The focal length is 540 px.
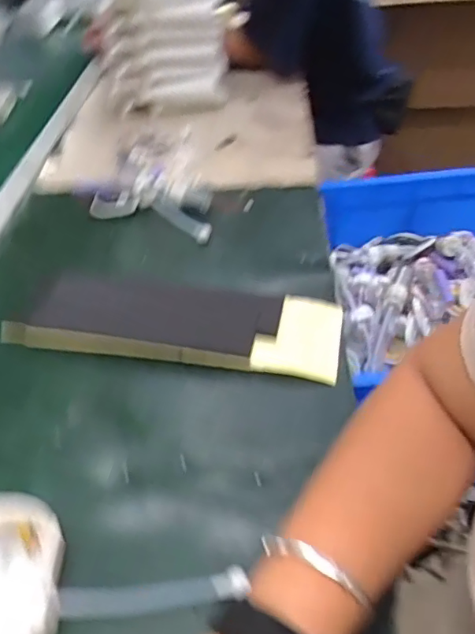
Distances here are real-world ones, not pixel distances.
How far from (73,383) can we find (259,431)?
0.571ft

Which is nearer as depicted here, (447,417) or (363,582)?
(363,582)

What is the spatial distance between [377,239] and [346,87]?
1.926ft

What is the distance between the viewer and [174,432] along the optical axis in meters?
0.436

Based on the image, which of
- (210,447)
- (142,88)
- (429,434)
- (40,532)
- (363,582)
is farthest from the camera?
(142,88)

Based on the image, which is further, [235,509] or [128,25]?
[128,25]

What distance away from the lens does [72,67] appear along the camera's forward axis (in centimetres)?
154.0

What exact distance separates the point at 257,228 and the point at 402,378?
375 millimetres

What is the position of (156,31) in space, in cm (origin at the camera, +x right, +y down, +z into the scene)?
(-12.9, -44.7, 88.4)

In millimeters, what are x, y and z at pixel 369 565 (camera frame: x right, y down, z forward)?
(68, 128, 268)

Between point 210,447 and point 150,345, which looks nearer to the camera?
point 210,447

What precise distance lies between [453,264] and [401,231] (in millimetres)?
176

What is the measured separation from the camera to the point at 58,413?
17.90 inches

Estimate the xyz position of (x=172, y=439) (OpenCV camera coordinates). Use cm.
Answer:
(-5.4, 10.1, 43.1)

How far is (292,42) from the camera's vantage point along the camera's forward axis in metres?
1.280

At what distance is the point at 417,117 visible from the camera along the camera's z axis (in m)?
1.758

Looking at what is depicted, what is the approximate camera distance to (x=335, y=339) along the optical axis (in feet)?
1.671

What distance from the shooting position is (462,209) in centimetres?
88.5

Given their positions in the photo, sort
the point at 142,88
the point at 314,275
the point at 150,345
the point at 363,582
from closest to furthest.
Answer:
the point at 363,582
the point at 150,345
the point at 314,275
the point at 142,88

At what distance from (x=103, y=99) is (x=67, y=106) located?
0.125 m

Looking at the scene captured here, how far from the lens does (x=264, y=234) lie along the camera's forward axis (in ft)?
2.151

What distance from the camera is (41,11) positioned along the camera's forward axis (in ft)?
4.622

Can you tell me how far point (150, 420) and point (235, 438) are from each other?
0.074 metres
